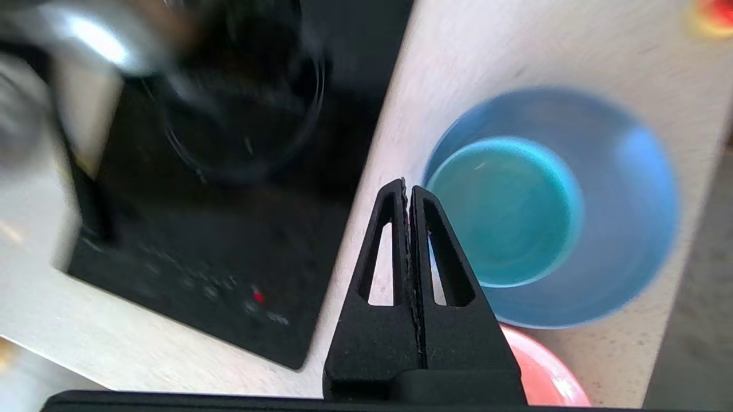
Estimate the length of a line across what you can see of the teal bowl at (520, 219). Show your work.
True size ~ 12.0 cm
Edge pixels: (477, 140), (550, 273)
Apparent size = sqrt((550 - 477)**2 + (273 - 140)**2) = 152 px
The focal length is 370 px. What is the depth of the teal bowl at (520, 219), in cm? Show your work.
Distance from the camera = focal length * true size / apparent size = 370 * 12.0 / 152 = 29.2 cm
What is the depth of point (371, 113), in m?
0.365
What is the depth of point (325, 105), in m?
0.372
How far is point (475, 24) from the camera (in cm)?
35.5
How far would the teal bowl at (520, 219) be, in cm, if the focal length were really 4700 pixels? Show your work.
Distance from the camera = focal length * true size / apparent size = 4700 * 12.0 / 152 = 371.1 cm
